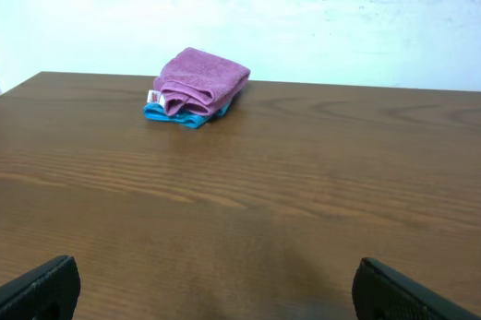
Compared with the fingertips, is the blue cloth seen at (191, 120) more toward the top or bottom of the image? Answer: Top.
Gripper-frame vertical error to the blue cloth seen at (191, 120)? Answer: 0.067 metres down.
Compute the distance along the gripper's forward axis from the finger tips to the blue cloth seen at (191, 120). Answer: ~0.376 metres.
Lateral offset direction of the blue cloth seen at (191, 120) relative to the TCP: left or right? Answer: Left.
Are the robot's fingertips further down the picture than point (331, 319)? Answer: No.
